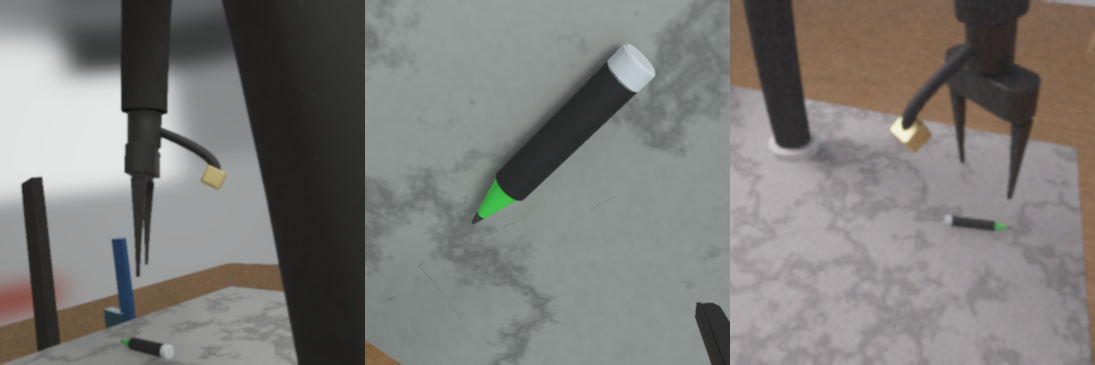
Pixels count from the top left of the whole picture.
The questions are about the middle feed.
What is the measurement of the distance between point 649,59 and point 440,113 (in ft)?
0.28

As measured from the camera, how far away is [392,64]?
220 millimetres

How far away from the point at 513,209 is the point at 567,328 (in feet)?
0.26

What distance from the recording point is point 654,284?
0.28m

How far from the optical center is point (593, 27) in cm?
20.9

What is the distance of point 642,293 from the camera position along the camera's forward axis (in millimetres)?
283

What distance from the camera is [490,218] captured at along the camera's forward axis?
26.0 cm

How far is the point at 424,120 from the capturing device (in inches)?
9.17

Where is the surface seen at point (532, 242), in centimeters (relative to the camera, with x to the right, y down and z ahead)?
(-0.7, 2.8, 26.7)

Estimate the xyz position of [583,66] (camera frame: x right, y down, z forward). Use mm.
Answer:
(14, -44, 217)

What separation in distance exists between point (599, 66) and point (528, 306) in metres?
0.13

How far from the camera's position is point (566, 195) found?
251 millimetres

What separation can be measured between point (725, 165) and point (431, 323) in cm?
16.8

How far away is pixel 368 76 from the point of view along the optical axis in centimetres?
22.3

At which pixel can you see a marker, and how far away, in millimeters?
[569, 128], 215 millimeters
